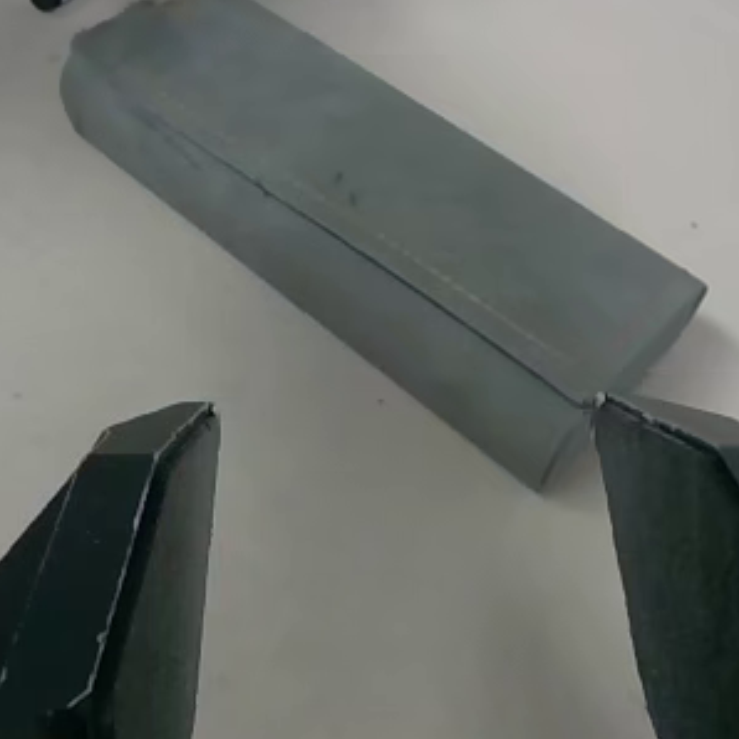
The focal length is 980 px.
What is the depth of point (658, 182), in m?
0.241
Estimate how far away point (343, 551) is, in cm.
18.4
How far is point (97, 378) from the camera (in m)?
0.207
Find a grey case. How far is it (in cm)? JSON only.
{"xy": [494, 296], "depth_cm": 19.2}
